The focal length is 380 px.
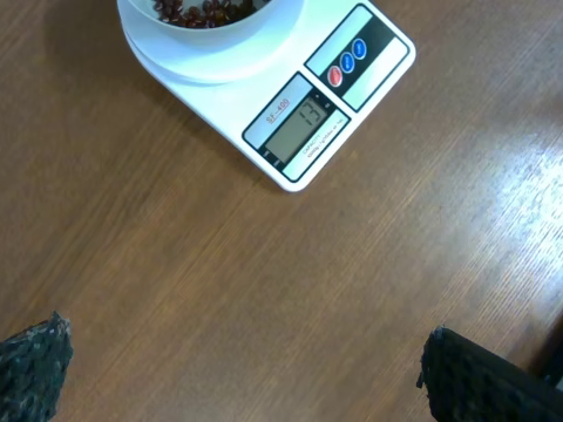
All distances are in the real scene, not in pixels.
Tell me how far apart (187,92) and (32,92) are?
13.9 centimetres

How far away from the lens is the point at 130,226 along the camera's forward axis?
295mm

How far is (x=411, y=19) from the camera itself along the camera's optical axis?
32.3 centimetres

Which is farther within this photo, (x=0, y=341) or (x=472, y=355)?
(x=0, y=341)

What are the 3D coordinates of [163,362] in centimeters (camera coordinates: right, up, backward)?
(-9.1, -11.7, -28.7)

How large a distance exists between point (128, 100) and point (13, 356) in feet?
0.903

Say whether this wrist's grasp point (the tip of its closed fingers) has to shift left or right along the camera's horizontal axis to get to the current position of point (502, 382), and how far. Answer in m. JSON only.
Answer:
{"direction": "right", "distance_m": 0.049}

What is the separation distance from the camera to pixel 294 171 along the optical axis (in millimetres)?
289

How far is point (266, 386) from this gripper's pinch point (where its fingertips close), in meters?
0.218

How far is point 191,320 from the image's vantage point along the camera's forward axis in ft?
0.954

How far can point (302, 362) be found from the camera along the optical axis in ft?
0.958

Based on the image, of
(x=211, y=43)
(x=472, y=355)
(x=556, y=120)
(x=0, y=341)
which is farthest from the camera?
(x=556, y=120)

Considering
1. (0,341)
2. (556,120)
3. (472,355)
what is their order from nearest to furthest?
(472,355)
(0,341)
(556,120)

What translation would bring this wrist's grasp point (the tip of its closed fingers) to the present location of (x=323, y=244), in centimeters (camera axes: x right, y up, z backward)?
(4.0, 0.8, -20.7)

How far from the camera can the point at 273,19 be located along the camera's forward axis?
276mm

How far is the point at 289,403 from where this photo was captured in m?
0.289

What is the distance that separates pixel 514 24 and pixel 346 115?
0.548 ft

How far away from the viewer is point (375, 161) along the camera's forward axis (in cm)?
31.0

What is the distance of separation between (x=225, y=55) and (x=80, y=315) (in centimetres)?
22.8

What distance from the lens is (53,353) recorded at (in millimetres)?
84

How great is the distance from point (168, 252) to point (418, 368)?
0.695ft

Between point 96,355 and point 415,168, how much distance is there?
29.1cm

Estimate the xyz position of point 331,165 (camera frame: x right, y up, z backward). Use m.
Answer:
(0.039, 0.036, -0.308)

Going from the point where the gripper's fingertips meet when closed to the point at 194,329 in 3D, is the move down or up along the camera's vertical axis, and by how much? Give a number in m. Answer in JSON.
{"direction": "down", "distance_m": 0.058}

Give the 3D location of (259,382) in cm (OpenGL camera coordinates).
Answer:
(-1.7, -13.1, -28.9)

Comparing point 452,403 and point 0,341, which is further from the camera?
point 0,341

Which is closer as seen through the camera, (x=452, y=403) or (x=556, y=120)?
(x=452, y=403)
